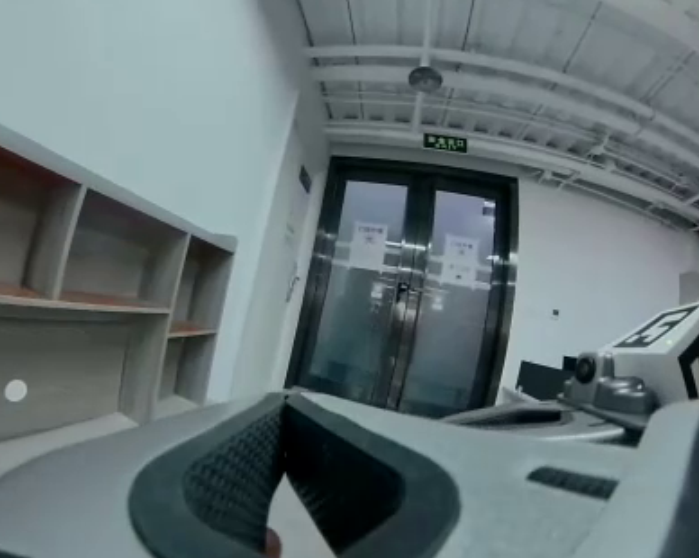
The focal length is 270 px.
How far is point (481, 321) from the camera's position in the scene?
103.87 inches

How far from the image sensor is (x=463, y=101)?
6.684 ft

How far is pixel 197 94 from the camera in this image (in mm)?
660

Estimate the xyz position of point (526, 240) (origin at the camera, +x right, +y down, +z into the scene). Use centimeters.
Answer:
(179.0, -36.4, 260.6)

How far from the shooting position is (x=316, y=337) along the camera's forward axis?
2.67 m

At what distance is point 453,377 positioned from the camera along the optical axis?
2586mm

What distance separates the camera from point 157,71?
481 millimetres

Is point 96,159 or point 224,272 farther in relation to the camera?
point 224,272

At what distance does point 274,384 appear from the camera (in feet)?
7.57

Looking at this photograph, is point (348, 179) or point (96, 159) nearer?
point (96, 159)

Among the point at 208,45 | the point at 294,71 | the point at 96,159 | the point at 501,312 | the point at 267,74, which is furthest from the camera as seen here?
the point at 501,312

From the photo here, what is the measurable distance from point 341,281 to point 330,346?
0.66 m

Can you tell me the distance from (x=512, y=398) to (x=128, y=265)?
2.80 m

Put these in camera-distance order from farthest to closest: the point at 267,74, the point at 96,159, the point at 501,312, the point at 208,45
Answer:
1. the point at 501,312
2. the point at 267,74
3. the point at 208,45
4. the point at 96,159

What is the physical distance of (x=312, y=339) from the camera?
2661 millimetres

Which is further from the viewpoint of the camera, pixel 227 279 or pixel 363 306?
pixel 363 306

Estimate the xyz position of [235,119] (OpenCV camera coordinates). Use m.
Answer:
(-0.425, -0.636, 0.902)

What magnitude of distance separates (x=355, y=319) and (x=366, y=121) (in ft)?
6.38

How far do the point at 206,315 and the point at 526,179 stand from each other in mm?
3239

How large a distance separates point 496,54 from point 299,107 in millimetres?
1415

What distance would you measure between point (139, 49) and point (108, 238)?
49.1 centimetres

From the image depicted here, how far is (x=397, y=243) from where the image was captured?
2.76 m

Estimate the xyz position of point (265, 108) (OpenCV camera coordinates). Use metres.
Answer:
(-0.373, -0.834, 1.135)
